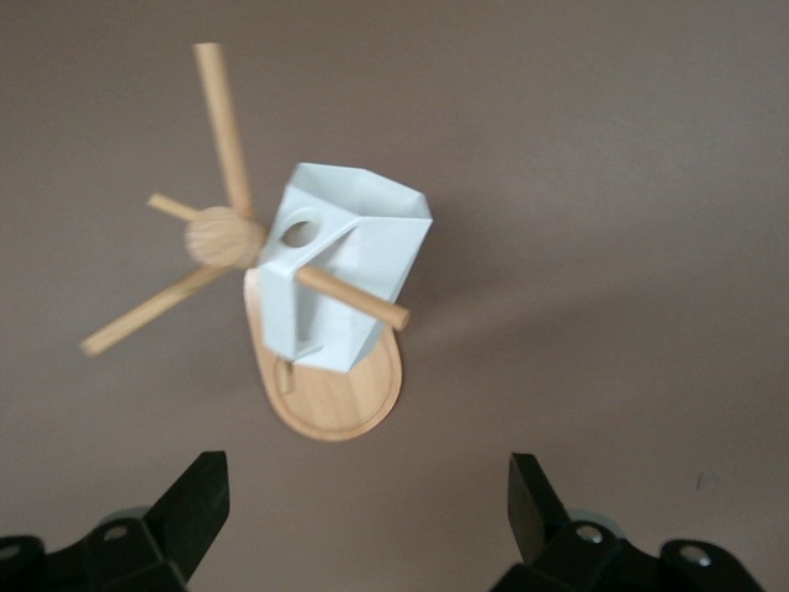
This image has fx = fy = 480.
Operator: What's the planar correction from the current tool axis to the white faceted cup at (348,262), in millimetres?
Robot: 13 left and 75 up
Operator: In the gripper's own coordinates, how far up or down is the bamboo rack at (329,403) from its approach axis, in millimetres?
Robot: 69 down
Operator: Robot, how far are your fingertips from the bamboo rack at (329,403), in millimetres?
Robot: 326
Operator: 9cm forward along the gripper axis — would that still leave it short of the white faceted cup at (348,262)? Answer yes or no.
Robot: no
